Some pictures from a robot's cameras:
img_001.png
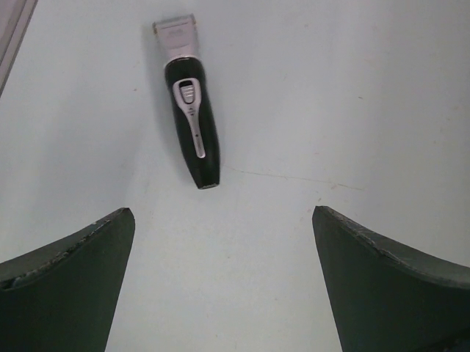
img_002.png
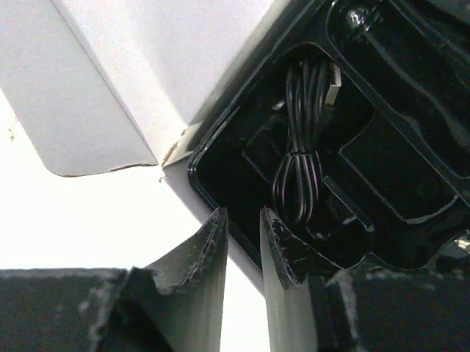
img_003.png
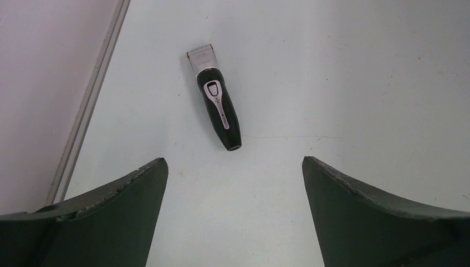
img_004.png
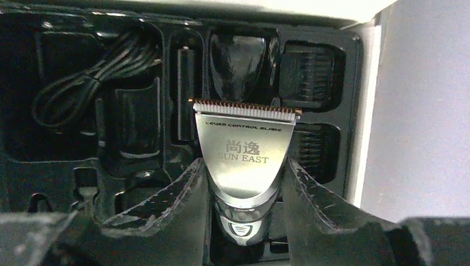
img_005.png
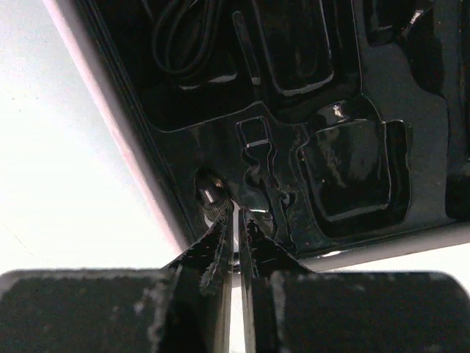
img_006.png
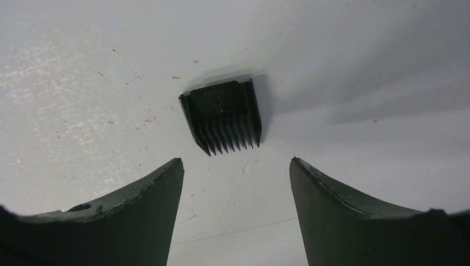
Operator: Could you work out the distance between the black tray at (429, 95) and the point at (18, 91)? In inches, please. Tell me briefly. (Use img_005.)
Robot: It comes to 9.4 inches.
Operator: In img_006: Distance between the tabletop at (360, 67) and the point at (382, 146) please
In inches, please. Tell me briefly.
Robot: roughly 2.6 inches
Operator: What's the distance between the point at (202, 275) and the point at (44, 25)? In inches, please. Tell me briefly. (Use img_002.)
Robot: I'd say 8.2 inches.
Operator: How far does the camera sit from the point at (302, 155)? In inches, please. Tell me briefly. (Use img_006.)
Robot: Around 7.2 inches.
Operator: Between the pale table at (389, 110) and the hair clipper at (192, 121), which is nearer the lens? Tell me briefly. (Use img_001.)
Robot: The hair clipper, it seems.
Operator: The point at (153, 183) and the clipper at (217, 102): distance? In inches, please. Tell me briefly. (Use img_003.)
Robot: Around 8.8 inches, point to point.
